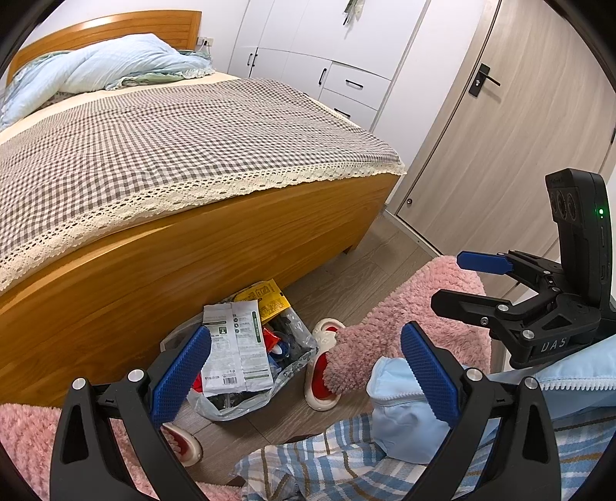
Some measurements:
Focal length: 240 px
Comparing the spot at pixel (142, 361) and the spot at pixel (278, 325), the more distant object is the spot at pixel (278, 325).
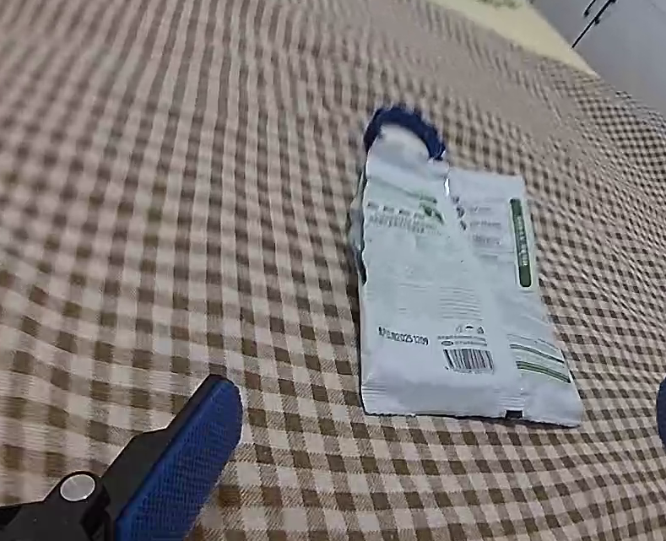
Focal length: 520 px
Comparing the spot at pixel (641, 378) and the spot at pixel (119, 251), the more distant object is the spot at pixel (641, 378).
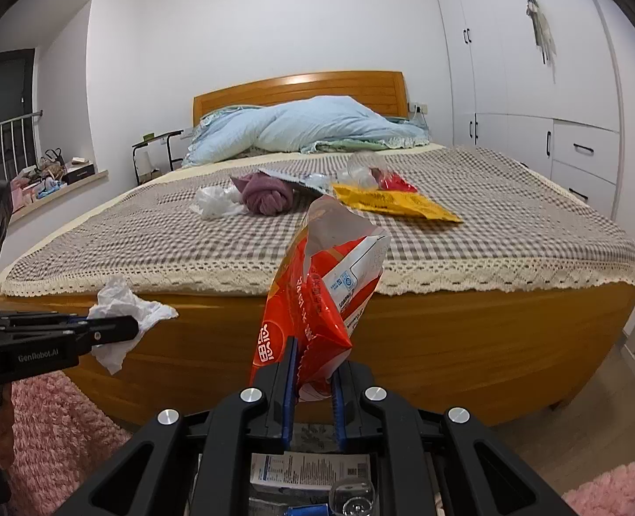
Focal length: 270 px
Comparing the spot at pixel (520, 290) and the spot at pixel (191, 171), the more distant object is the spot at pixel (191, 171).
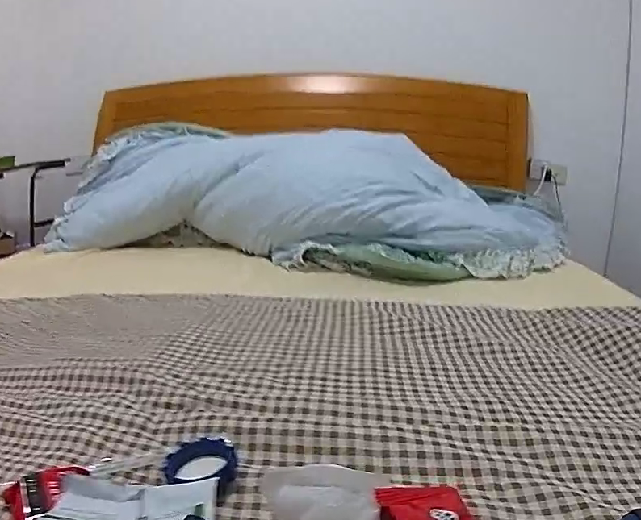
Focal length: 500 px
Comparing the spot at pixel (428, 372) and the spot at pixel (67, 211), the more distant object is the spot at pixel (67, 211).
